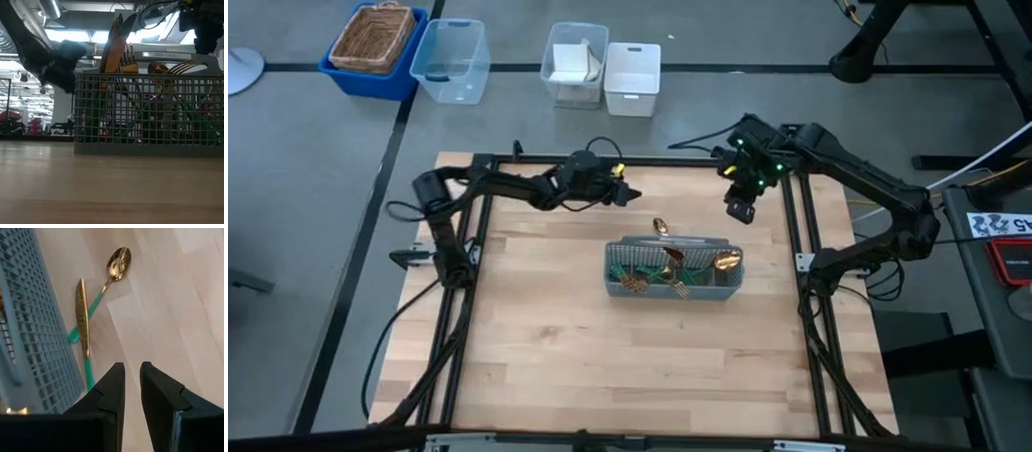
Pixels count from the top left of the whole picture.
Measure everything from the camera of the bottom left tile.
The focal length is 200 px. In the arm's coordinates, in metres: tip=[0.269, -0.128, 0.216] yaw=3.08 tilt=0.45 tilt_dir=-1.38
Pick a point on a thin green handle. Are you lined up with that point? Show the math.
Thin green handle: at (95, 303)
Where the gripper would land: (135, 361)
Error right in the image ≈ -0.063 m
Error up in the image ≈ 0.093 m
Image right, in the arm's axes = (cos(yaw), sin(yaw)) = (cos(3.08), sin(3.08)) = (-0.998, 0.062)
Image up, in the arm's axes = (-sin(yaw), cos(yaw)) = (-0.062, -0.998)
Move = error right * image right + error up * image up = -0.063 * (-0.998, 0.062) + 0.093 * (-0.062, -0.998) = (0.057, -0.097) m
Goal = tip + move = (0.269, -0.128) + (0.057, -0.097) = (0.326, -0.225) m
Length of the move = sqrt(0.057^2 + (-0.097)^2) = 0.113 m
Lined up (within 0.02 m)? 0.113 >= 0.02, so no
